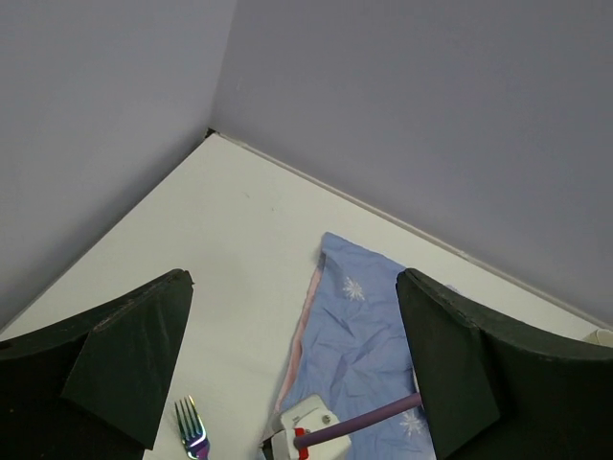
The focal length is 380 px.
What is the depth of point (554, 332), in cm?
75.1
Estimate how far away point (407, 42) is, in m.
0.607
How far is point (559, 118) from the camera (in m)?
0.621
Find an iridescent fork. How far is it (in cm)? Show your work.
Pixel: (192, 430)
Edge pixels: (180, 432), (203, 426)
Size in the image = √((203 − 180)² + (432 − 426)²) = 24 px
Physical size ≈ 2.3 cm
Distance = focal length × physical size ÷ size in the image = 380 × 2.3 ÷ 24 = 36.4 cm
